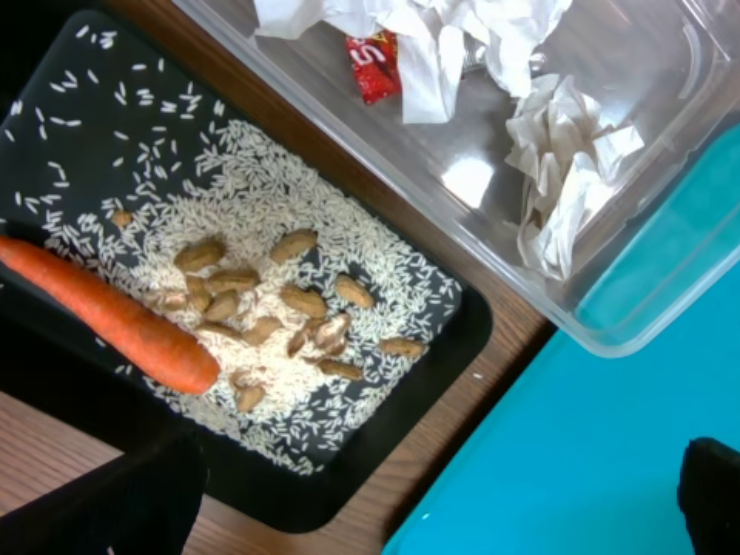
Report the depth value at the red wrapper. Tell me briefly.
I'd estimate 8.8 in.
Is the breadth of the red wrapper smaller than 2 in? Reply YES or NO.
YES.
